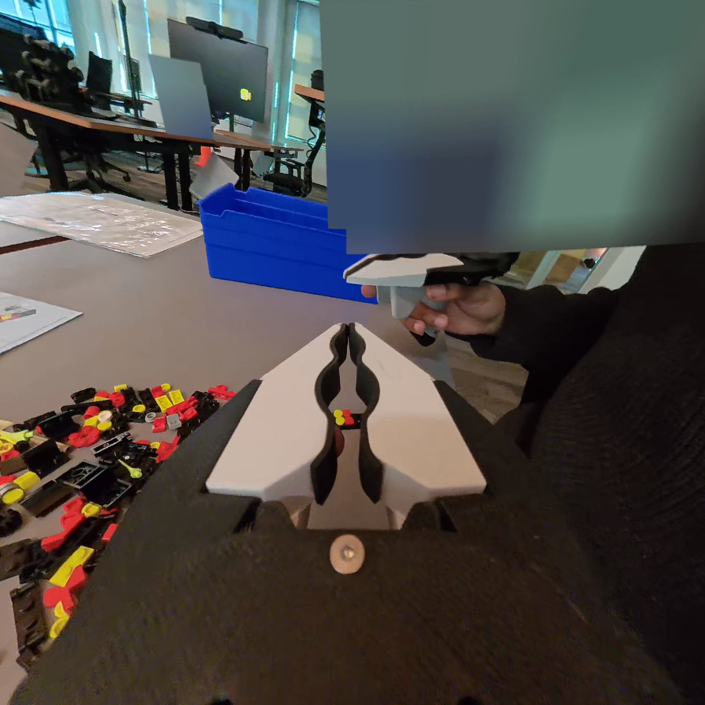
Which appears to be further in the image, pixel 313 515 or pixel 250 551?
pixel 313 515

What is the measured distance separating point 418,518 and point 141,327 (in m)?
0.35

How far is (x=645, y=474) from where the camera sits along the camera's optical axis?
16.2 cm

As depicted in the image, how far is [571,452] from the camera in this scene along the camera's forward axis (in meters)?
0.20

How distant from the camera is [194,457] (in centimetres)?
7.1

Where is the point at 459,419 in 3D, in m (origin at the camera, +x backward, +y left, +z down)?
(-0.081, -0.030, 0.018)

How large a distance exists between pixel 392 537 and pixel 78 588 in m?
0.18

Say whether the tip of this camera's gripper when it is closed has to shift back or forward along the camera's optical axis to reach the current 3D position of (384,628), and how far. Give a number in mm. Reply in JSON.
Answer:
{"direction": "back", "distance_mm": 110}

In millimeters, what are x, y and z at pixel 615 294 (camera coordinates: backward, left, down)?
(-333, -296, -65)

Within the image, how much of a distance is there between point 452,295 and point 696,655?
0.775 ft

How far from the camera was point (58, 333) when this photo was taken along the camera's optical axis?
0.28 metres

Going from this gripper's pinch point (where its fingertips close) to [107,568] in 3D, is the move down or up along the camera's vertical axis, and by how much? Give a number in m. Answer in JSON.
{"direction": "down", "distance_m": 0.052}

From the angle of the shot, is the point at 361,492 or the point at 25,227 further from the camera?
the point at 25,227

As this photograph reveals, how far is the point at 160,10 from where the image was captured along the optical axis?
4940mm

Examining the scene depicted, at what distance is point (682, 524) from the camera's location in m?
0.14

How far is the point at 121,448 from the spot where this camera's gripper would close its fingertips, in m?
0.18

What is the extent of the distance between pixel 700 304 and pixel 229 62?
652.9cm

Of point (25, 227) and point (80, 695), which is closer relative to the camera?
point (80, 695)

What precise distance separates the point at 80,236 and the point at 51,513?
0.46m

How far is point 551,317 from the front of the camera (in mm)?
333

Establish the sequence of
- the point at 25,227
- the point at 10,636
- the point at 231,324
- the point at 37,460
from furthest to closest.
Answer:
the point at 25,227
the point at 231,324
the point at 37,460
the point at 10,636

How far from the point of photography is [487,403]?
159.9cm

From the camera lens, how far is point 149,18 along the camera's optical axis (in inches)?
194.99

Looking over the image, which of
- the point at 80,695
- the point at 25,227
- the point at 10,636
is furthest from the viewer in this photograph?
the point at 25,227

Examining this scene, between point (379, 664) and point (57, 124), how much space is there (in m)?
2.69

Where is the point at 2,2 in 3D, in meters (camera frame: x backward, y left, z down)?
(-4.275, 5.065, -5.065)

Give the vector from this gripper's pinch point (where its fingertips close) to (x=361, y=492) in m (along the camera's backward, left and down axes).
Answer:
(-0.067, -0.007, 0.118)
